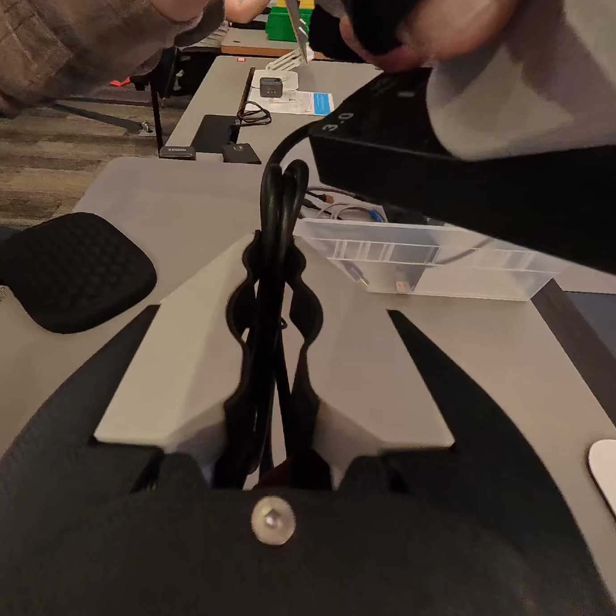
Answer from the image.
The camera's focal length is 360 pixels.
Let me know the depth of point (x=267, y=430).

0.134 metres

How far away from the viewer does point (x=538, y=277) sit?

0.404 metres

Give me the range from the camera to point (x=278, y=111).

1.067 metres

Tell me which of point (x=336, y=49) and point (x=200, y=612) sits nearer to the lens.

Point (x=200, y=612)

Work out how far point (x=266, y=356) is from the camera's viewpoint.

0.132 metres

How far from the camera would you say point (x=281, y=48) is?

1.467 metres

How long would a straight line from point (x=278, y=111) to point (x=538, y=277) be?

0.945 metres

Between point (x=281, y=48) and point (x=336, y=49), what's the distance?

1.695 metres

